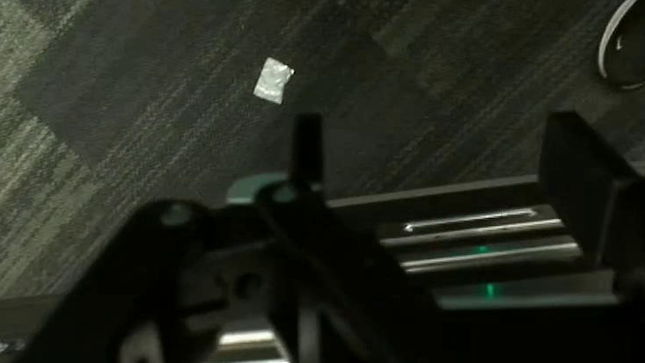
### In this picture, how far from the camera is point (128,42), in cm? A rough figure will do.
107

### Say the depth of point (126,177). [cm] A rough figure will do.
113

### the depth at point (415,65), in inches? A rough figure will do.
40

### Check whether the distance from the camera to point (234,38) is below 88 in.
Yes.

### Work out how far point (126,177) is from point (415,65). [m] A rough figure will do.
0.53

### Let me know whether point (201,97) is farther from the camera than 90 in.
No.

